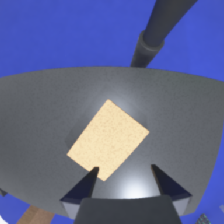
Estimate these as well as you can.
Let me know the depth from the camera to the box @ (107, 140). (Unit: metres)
0.367 m.
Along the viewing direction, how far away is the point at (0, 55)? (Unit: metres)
1.354 m.
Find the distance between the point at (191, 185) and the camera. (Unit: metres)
0.396 m.
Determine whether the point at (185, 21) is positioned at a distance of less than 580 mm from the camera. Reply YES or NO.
NO.
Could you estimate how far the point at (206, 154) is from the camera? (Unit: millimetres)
379 mm.
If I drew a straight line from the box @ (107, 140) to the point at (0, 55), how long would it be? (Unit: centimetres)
248.4 cm.
